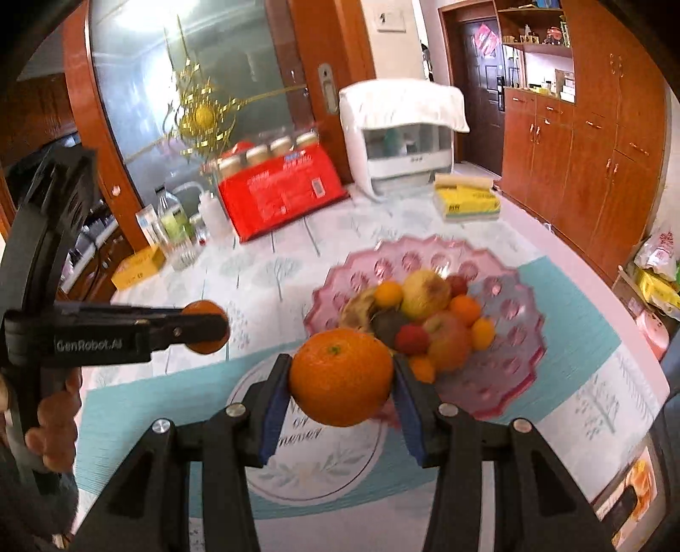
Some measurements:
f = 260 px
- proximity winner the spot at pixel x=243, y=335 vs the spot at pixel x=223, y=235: The spot at pixel x=243, y=335.
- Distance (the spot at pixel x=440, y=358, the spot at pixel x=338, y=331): 179 millimetres.
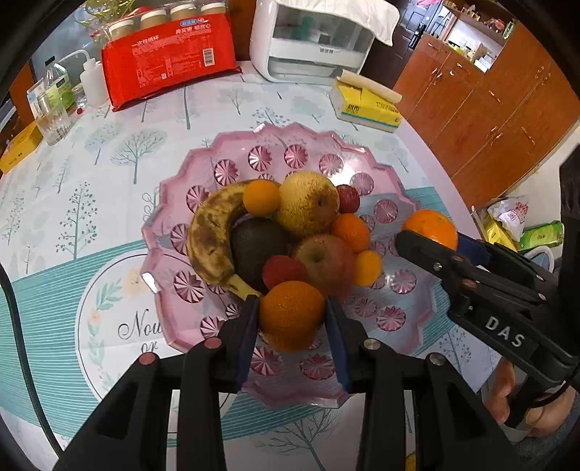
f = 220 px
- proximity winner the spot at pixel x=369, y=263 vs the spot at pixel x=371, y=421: The spot at pixel x=371, y=421.
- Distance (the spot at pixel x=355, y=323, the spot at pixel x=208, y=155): 200 millimetres.
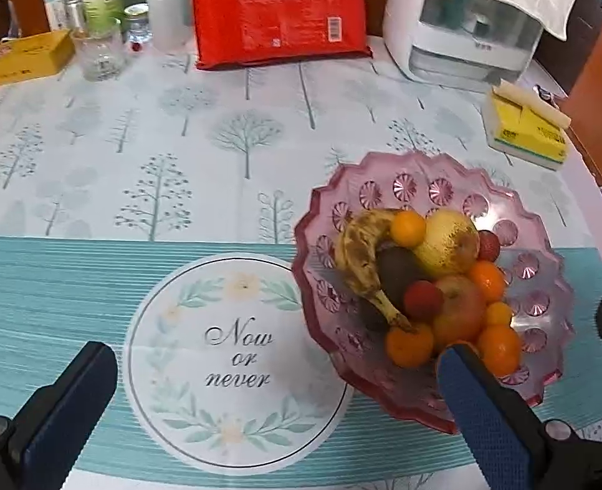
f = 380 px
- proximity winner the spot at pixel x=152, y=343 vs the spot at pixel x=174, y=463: The spot at pixel x=174, y=463.
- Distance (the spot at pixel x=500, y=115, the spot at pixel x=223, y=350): 498 millimetres.
